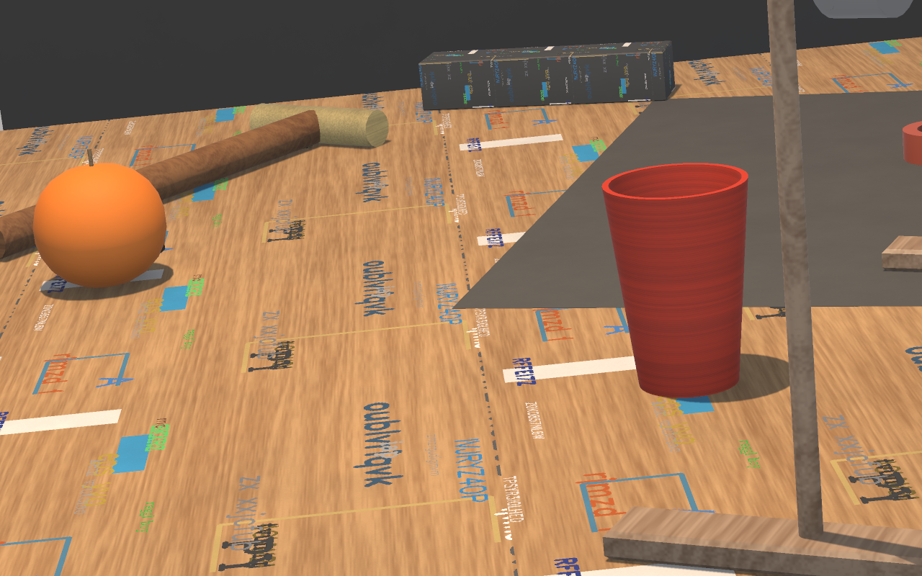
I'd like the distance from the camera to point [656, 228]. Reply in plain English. I'd say 3.5 feet.
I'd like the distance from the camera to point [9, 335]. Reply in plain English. I'd say 4.3 feet.
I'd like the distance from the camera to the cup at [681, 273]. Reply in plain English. I'd say 3.5 feet.
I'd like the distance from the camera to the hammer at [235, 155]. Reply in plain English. I'd say 5.3 feet.
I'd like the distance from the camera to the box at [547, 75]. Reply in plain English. I'd say 5.8 feet.
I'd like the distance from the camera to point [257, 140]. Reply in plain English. I'd say 5.4 feet.
